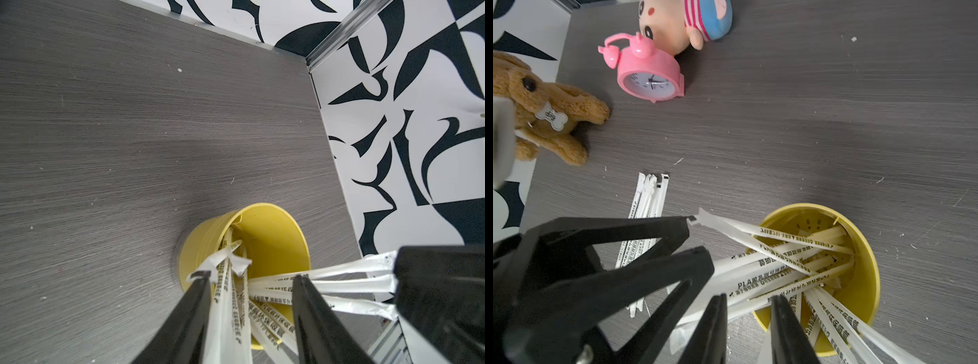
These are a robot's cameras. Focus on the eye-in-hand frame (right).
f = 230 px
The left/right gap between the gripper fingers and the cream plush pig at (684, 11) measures 12 cm to the left.
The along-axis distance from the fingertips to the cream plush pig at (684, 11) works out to 40 cm.
